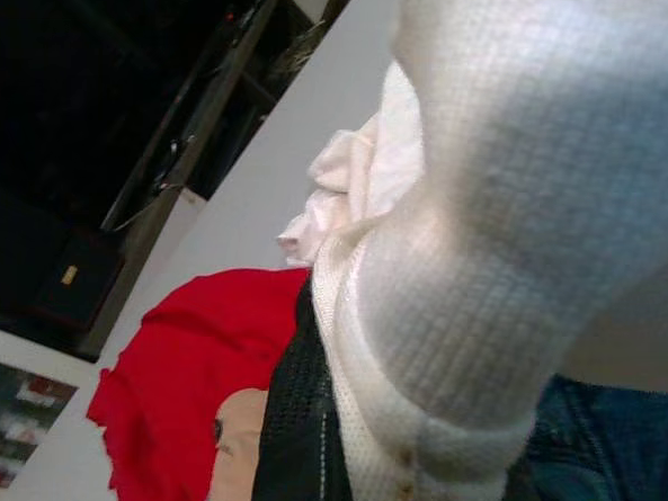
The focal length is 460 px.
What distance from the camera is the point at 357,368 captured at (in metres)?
0.063

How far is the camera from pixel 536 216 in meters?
0.052

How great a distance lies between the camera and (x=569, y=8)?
50 mm

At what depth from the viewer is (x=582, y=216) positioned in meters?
0.051

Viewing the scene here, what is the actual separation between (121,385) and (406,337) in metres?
0.531

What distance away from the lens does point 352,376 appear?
0.063 m

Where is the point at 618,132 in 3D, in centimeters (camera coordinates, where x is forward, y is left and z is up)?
(4.9, -3.1, 1.3)

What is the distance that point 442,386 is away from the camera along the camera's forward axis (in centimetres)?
6.0

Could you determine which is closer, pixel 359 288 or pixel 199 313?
pixel 359 288

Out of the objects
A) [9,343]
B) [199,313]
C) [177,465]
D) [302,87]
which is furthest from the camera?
[9,343]

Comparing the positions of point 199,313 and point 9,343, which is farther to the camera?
point 9,343

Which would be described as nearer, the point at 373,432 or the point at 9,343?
the point at 373,432

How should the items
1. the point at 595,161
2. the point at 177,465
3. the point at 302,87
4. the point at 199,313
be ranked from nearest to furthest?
1. the point at 595,161
2. the point at 177,465
3. the point at 199,313
4. the point at 302,87

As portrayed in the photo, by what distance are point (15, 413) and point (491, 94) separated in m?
1.315

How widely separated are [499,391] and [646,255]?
24mm

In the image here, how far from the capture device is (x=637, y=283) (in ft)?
0.180

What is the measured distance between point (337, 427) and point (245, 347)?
38.5 cm

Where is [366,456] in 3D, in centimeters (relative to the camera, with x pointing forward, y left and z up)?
(6.2, -0.4, -2.8)

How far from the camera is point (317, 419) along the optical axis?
62mm

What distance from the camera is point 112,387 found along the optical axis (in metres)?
0.515

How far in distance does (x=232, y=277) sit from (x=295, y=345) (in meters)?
0.457

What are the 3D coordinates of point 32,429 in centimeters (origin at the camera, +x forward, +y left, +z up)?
(105.8, 70.8, -42.0)

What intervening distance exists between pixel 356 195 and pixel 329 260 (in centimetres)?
34.0
